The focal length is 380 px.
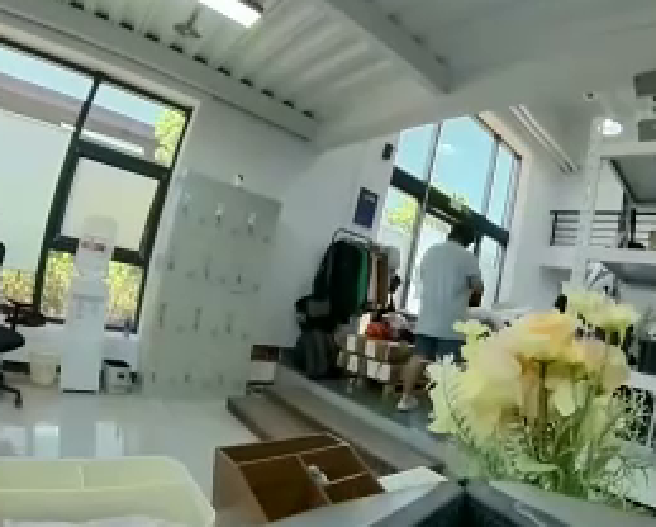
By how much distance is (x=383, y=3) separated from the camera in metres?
2.121

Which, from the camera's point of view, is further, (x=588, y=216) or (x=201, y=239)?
(x=201, y=239)

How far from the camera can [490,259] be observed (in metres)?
5.988

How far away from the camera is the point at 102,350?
2.890 meters

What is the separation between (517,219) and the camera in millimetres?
6167

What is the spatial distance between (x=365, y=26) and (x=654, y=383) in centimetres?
235.7

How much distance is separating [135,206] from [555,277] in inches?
262.39

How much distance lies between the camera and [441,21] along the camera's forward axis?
6.919 ft

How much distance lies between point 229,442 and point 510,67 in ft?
9.913

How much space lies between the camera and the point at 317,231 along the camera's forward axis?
13.497 feet

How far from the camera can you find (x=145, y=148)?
11.563ft

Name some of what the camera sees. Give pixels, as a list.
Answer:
- flowers [530, 388]

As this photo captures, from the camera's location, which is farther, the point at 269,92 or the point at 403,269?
the point at 403,269

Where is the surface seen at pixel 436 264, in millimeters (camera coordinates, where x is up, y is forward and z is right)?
(-3, 2619, 756)

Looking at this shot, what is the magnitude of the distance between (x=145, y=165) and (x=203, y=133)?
0.601 meters

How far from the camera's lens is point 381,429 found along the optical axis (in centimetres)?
247.2

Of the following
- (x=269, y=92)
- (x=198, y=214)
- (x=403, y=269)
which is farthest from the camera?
(x=403, y=269)

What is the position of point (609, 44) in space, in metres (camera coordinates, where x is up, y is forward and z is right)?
(1.288, 1.589, 1.448)
